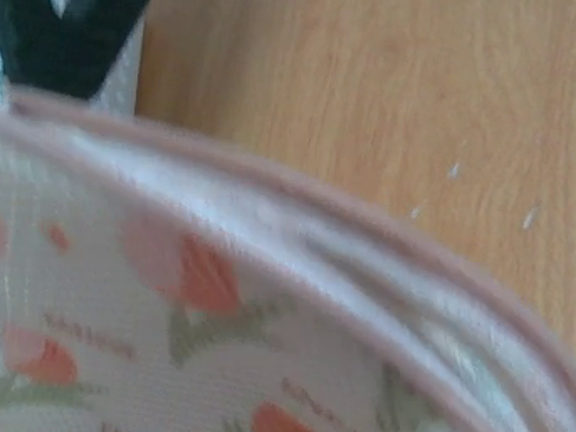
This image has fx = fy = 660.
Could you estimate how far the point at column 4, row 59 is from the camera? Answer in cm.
12.4 cm.
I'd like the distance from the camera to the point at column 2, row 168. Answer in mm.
127 mm.
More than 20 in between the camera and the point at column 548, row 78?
No.
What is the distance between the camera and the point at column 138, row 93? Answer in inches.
16.7 in.
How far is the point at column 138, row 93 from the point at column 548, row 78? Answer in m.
0.242 m.
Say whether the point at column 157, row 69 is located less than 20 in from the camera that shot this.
Yes.
